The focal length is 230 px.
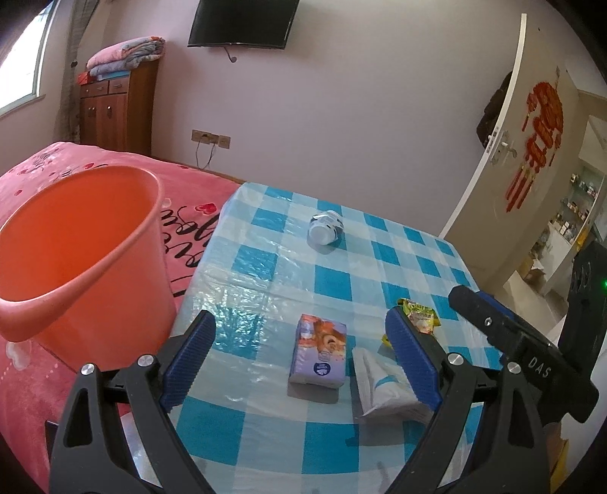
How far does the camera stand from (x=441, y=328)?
309 mm

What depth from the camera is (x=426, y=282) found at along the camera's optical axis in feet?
1.280

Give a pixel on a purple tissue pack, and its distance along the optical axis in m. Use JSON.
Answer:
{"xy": [320, 355], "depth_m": 0.205}

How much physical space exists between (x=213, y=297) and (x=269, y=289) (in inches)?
2.75

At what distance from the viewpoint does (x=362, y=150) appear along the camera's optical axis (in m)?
1.317

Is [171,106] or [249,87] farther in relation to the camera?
[171,106]

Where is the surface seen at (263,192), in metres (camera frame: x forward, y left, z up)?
(0.460, 0.075, 0.113)

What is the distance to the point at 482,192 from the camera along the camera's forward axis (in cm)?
90.9

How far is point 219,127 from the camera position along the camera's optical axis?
1.417 m

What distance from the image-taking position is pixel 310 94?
117.6 centimetres

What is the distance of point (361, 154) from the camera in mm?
1330

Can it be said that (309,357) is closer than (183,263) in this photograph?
Yes

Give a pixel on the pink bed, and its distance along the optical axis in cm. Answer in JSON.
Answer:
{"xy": [182, 213], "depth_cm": 51.9}

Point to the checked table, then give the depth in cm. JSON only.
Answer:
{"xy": [342, 274], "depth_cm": 34.4}

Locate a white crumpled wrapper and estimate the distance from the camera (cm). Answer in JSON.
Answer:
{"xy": [381, 384], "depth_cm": 18.0}

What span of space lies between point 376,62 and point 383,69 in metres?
0.055

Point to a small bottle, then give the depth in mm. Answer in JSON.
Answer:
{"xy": [325, 228], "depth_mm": 366}

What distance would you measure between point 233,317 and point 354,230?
304mm

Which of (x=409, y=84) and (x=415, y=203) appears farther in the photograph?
(x=415, y=203)

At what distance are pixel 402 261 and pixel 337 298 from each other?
195mm

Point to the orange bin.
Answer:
(76,247)

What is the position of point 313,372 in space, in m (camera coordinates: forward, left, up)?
(0.190, -0.012, -0.113)

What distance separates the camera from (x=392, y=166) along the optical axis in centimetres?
132.2
